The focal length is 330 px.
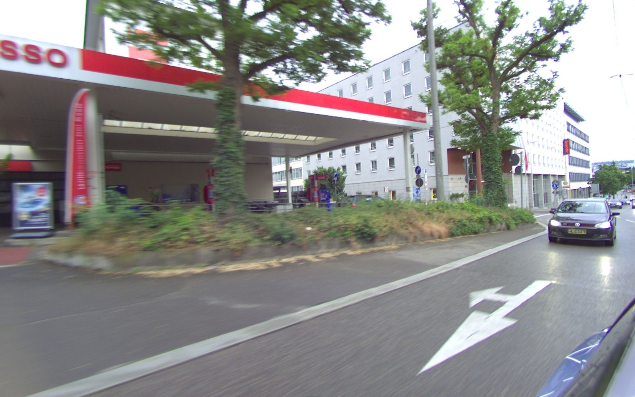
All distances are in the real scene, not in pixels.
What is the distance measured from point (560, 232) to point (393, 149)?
3277 centimetres

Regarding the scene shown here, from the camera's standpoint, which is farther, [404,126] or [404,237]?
[404,126]

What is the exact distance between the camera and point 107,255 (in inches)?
237

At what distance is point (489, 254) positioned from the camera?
27.8 feet

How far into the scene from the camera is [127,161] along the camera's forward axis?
23.5 metres

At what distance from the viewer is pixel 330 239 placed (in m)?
8.40

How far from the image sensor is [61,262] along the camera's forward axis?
6231 millimetres

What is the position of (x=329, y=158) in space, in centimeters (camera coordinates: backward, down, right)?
(-5308, -556, 264)

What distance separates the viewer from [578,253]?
27.7 feet

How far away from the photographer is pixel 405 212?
10.7 meters

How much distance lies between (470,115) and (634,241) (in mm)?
10524

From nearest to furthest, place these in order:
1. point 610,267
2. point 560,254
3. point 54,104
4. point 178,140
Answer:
point 610,267 → point 560,254 → point 54,104 → point 178,140

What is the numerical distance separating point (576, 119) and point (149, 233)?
95423 mm

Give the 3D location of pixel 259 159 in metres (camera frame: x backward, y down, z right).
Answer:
(-29.94, -3.08, -4.87)

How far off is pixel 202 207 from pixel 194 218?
0.51 meters

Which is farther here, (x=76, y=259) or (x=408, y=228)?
(x=408, y=228)

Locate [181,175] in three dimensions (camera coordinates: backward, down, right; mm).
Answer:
(-25685, -1418, -10332)

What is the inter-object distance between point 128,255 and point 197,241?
1.23 m

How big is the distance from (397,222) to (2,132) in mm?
19563

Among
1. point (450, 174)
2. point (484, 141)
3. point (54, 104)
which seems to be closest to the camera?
point (54, 104)

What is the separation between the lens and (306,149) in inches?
1110

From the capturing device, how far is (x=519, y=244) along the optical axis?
10245 mm
